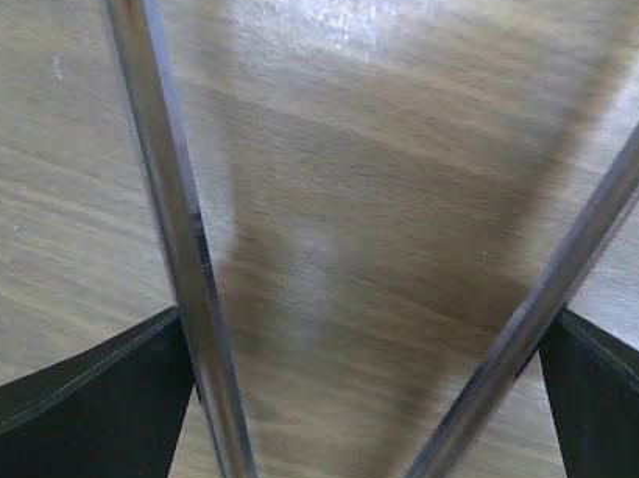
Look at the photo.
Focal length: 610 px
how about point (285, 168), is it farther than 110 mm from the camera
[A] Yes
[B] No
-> A
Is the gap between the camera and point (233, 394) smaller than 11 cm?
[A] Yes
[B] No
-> B
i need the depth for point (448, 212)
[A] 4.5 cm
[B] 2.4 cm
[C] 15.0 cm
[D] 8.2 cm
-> C
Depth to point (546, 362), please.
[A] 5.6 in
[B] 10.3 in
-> A
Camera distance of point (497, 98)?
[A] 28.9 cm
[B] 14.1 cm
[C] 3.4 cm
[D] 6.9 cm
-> B
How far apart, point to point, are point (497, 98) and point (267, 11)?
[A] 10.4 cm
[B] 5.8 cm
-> B
